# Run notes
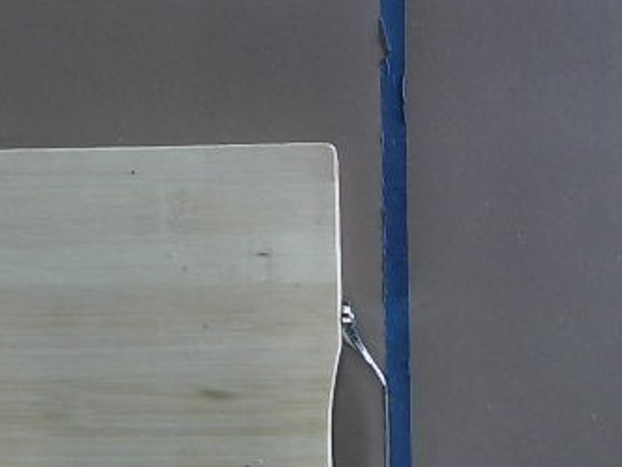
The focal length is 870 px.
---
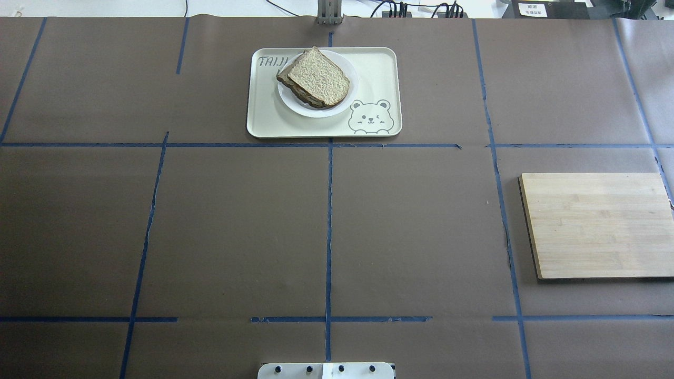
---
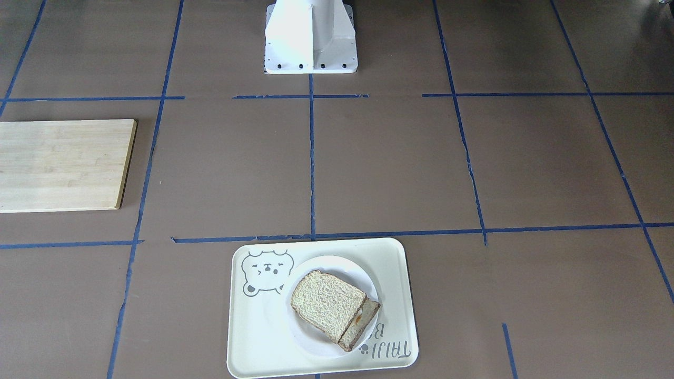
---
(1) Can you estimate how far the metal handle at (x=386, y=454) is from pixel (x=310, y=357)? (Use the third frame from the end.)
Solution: about 2.1 in
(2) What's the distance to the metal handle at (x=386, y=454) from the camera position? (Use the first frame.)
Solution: about 14.0 in
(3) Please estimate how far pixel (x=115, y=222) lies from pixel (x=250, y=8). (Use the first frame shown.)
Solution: about 4.0 in
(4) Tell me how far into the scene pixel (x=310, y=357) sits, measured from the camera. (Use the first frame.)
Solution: about 13.5 in
